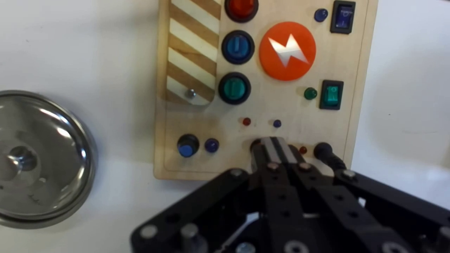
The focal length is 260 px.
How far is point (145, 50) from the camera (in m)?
0.201
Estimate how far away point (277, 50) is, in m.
0.176
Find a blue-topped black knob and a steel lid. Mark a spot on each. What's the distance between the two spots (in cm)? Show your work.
Blue-topped black knob: pixel (187, 145), depth ~ 17.0 cm
Steel lid: pixel (42, 158), depth ~ 17.7 cm
Offset across the image ~ 10.1 cm
Depth offset = 17.7 - 17.0 = 0.7 cm
Distance = sqrt(offset across the image**2 + depth offset**2) = sqrt(10.1**2 + 0.7**2) = 10.1 cm
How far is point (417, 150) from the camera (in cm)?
23.3
